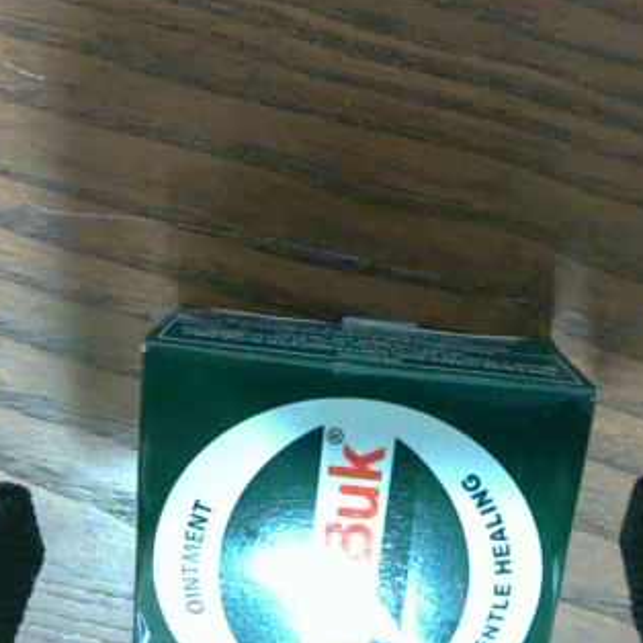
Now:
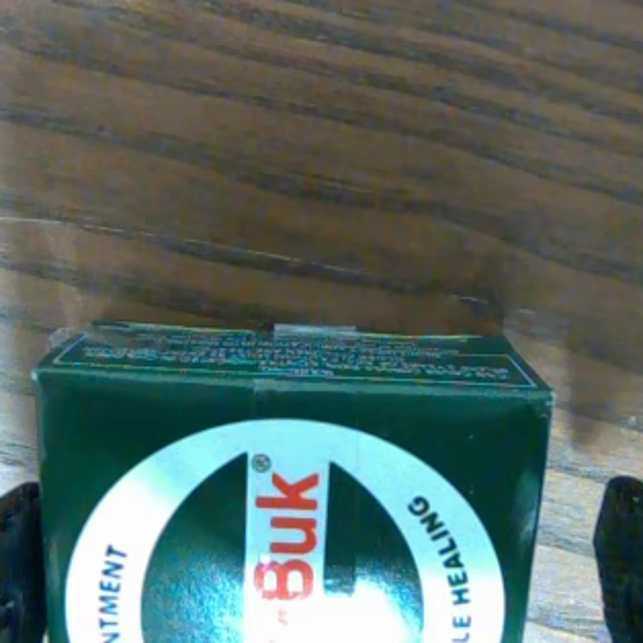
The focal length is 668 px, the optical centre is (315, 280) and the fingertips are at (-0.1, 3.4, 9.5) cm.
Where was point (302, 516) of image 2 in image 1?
[368, 485]
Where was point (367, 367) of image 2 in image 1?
[431, 358]
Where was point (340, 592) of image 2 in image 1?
[396, 556]
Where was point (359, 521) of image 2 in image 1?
[417, 492]
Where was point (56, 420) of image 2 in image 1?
[157, 389]
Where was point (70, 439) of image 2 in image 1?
[169, 405]
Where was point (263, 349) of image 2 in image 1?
[337, 337]
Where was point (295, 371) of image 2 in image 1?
[369, 358]
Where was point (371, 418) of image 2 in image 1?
[435, 403]
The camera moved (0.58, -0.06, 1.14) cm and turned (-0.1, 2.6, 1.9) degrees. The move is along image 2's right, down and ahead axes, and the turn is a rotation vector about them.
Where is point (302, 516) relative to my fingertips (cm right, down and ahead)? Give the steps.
Match in image 1: (368, 485)
Lens distortion: small
Without the rotation = (368, 485) rotated by (0.1, -2.6, -1.9) degrees = (344, 482)
Shift in x = 344 − 302 = 42 px
Pixels from centre = 344 − 315 = 29 px
Depth = (focal length × move right − pixels from centre × move ahead) / shift = (668 × 0.58 − 29 × 1.14) / 42 = (387.44 − 33.06) / 42 = 354.38 / 42 = 8.4 cm
Right of the camera = (x − centre x) × depth / focal length = (302 − 315) × 8.4 / 668 = -0.2 cm
Down from the camera = (y − centre y) × depth / focal length = (516 − 280) × 8.4 / 668 = 3.0 cm
From the fingertips = (right, down, depth) − fingertips = (-0.2, 3.0, 8.4) − (-0.1, 3.4, 9.5) = (-0.1, -0.4, -1.1) cm
Would closing now pinch that exact spot? yes
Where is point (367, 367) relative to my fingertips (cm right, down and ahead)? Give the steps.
Match in image 1: (431, 358)
Lens distortion: small
Without the rotation = (431, 358) rotated by (0.1, -2.6, -1.9) degrees = (402, 353)
Shift in x = 402 − 367 = 35 px
Pixels from centre = 402 − 315 = 87 px
Depth = (focal length × move right − pixels from centre × move ahead) / shift = (668 × 0.58 − 87 × 1.14) / 35 = (387.44 − 99.18) / 35 = 288.26 / 35 = 8.2 cm
Right of the camera = (x − centre x) × depth / focal length = (367 − 315) × 8.2 / 668 = 0.6 cm
Down from the camera = (y − centre y) × depth / focal length = (367 − 280) × 8.2 / 668 = 1.1 cm
From the fingertips = (right, down, depth) − fingertips = (0.6, 1.1, 8.2) − (-0.1, 3.4, 9.5) = (0.7, -2.3, -1.3) cm
Would closing now pinch that exact spot? no
